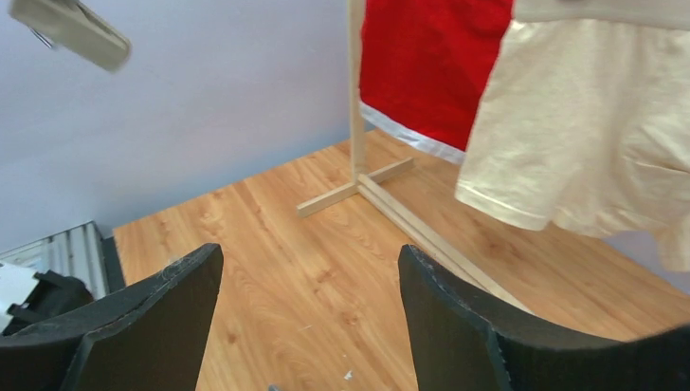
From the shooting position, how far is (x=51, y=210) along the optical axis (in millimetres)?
710

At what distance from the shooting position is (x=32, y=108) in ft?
2.014

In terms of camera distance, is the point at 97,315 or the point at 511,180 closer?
the point at 97,315

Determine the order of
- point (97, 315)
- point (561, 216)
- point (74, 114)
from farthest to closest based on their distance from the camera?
point (74, 114) > point (561, 216) > point (97, 315)

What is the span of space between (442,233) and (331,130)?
0.386 m

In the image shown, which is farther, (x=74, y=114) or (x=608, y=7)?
(x=74, y=114)

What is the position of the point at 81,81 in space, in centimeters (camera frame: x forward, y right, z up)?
(63.2, -42.3, 18.3)

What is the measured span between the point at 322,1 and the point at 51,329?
0.816m

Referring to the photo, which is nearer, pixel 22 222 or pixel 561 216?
pixel 561 216

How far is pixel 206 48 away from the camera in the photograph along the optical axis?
0.713m

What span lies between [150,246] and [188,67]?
32.6 centimetres

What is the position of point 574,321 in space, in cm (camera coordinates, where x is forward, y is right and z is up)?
(57.4, 31.9, -17.5)

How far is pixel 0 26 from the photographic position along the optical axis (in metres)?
0.543

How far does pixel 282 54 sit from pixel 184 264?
2.444ft

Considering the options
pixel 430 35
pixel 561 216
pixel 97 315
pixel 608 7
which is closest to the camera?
pixel 97 315

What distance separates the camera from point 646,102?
11.72 inches

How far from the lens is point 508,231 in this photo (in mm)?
711

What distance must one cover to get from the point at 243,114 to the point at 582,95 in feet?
2.107

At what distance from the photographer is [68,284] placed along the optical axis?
18.89 inches

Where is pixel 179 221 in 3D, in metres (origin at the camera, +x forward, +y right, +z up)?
(0.762, -0.316, -0.050)

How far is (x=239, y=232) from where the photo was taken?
73.2cm

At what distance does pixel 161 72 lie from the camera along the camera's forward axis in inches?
27.26

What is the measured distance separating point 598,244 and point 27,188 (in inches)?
38.00
